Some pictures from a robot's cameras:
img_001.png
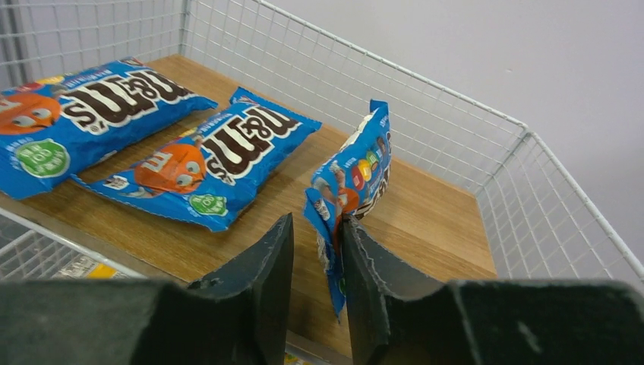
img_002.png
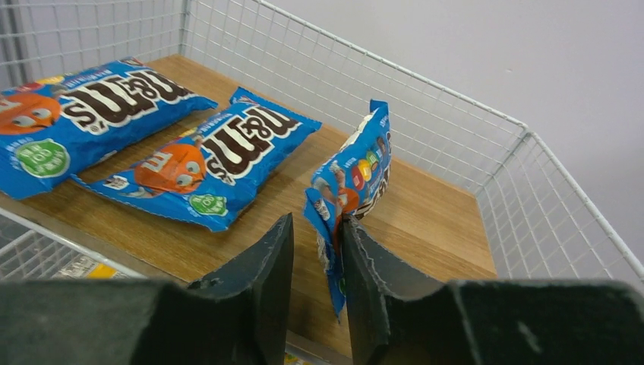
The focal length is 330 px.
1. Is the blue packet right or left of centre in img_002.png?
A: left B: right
A
